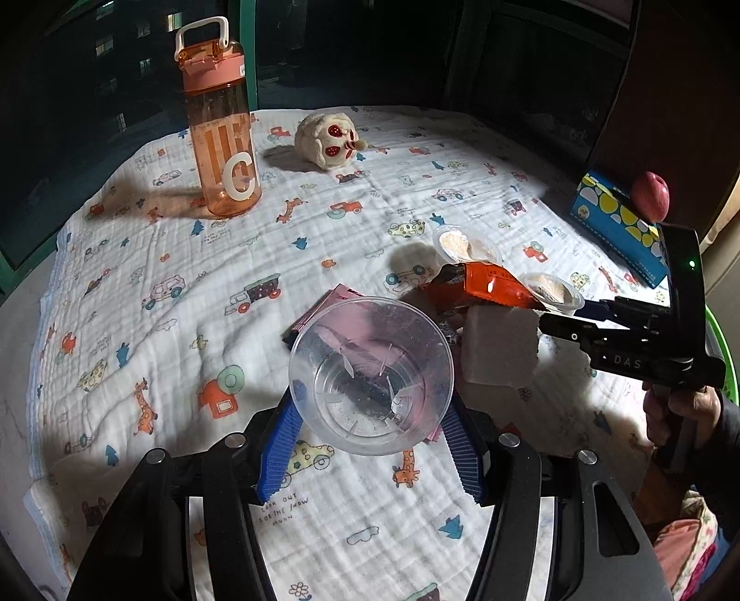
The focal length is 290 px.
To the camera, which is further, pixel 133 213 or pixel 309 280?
pixel 133 213

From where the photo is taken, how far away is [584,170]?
49.6 centimetres

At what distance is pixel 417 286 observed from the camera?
25.7cm

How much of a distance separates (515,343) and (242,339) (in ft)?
0.65

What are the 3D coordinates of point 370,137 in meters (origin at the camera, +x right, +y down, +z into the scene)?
(0.003, -0.339, 0.471)

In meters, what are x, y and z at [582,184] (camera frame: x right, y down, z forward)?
(0.347, -0.211, 0.330)

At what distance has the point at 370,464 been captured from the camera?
0.17 metres

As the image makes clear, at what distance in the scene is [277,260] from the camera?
0.862 feet

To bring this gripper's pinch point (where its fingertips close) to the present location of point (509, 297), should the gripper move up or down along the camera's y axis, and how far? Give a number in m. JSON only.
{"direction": "up", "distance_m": 0.046}

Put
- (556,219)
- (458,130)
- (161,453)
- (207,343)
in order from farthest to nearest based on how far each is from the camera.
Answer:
(458,130) > (556,219) > (207,343) > (161,453)

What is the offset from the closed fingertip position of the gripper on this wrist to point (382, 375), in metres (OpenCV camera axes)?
(0.007, -0.006, 0.002)

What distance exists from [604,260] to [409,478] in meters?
0.43

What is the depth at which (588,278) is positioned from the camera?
11.74 inches

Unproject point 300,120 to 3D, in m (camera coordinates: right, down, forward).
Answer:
(-0.133, -0.375, 0.446)

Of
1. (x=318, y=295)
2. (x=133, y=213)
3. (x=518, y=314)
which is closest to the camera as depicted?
(x=518, y=314)

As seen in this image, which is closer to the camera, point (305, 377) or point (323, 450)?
point (305, 377)

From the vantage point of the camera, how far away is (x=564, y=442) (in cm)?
17.7

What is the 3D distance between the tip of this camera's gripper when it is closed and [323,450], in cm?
7.4

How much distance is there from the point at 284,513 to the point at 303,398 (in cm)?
10.3

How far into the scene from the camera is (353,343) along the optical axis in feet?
0.44

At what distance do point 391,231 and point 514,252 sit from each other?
0.15m

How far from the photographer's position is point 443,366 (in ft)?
0.37

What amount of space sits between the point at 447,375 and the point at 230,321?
185 mm

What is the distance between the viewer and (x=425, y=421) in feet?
0.35

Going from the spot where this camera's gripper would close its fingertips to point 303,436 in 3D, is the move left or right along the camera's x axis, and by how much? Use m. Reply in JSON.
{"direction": "left", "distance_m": 0.044}

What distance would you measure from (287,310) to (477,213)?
274mm

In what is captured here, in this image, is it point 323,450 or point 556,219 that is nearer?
point 323,450
